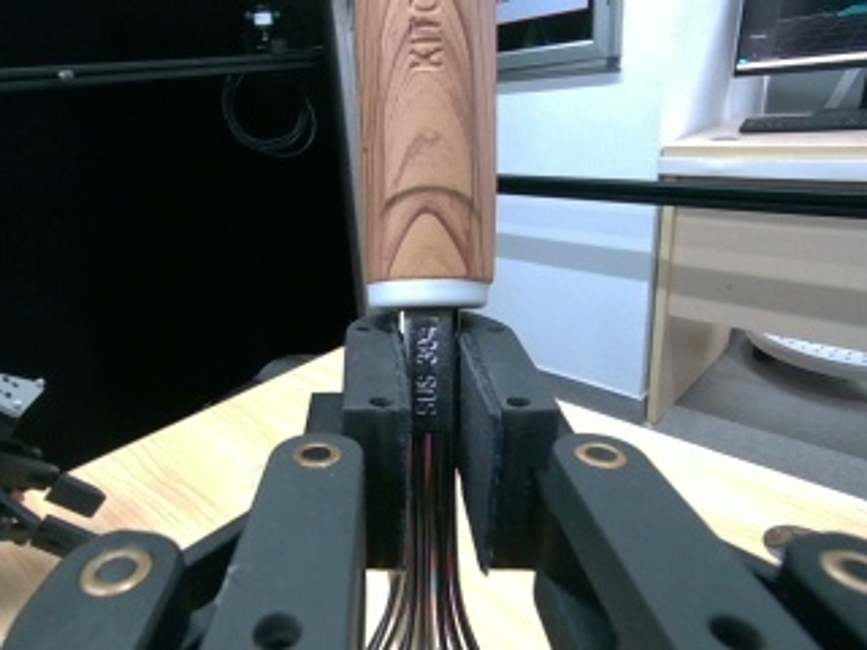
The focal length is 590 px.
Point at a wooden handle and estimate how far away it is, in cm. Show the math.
Position in the image: (426, 39)
Endpoints: (361, 143), (494, 143)
Apparent size = 494 - 361 = 133 px
Actual size ≈ 2.2 cm
Depth = focal length · actual size / apparent size = 590 · 2.2 / 133 = 9.8 cm
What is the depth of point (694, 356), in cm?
168.6
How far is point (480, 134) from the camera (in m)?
0.096
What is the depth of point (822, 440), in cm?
141.5
